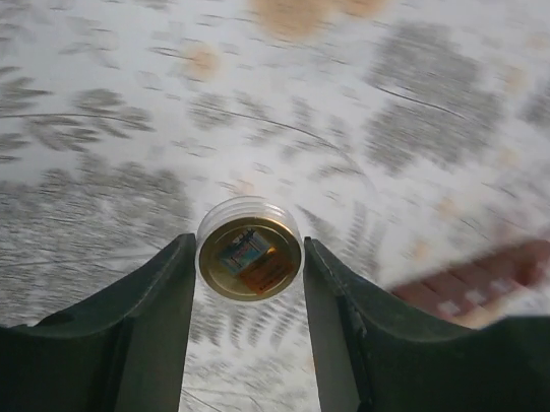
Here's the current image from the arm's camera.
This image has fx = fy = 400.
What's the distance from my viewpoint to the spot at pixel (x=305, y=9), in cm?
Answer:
It's roughly 19.3 cm from the lens.
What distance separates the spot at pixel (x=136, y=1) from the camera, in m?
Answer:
It's roughly 0.155 m from the lens.
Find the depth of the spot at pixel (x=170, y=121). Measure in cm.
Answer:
Roughly 18.1 cm from the viewpoint.
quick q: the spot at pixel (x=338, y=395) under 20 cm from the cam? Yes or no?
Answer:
Yes.
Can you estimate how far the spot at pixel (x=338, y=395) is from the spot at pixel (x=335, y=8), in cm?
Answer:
I'd say 18.2 cm.
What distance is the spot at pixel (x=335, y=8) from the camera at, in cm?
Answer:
Estimated at 20.1 cm.
